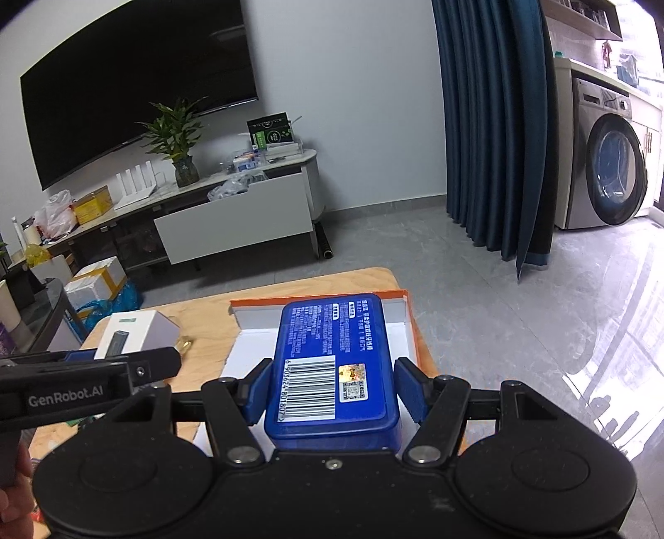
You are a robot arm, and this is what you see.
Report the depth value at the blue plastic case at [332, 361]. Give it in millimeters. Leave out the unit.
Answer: 127
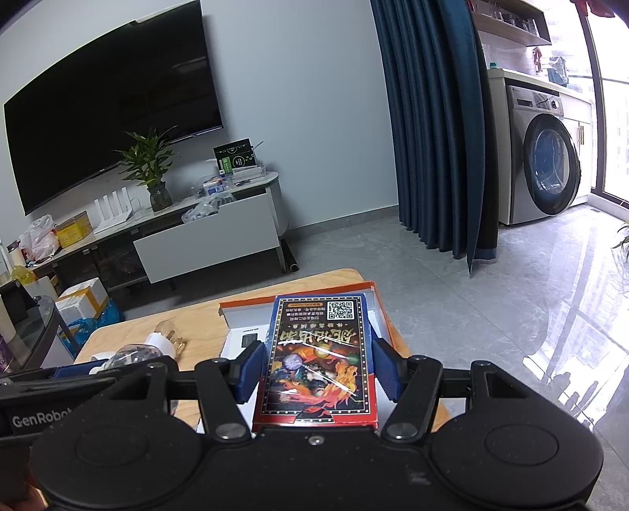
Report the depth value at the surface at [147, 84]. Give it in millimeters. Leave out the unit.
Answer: 1050
